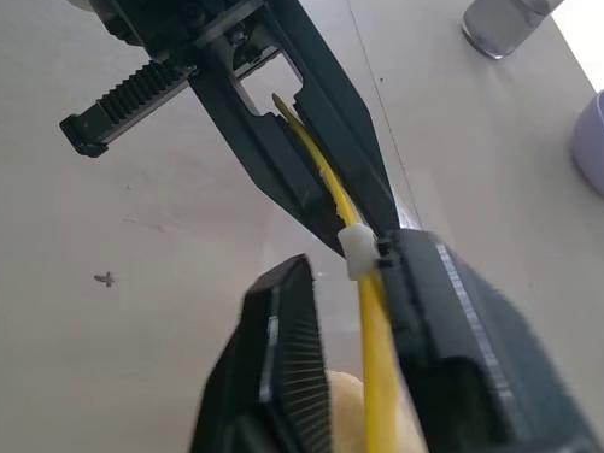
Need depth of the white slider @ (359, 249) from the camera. 0.090m
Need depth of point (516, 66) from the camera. 0.572m
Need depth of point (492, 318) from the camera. 0.066m
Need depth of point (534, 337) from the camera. 0.064m
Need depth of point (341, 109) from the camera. 0.123m
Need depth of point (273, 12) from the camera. 0.122m
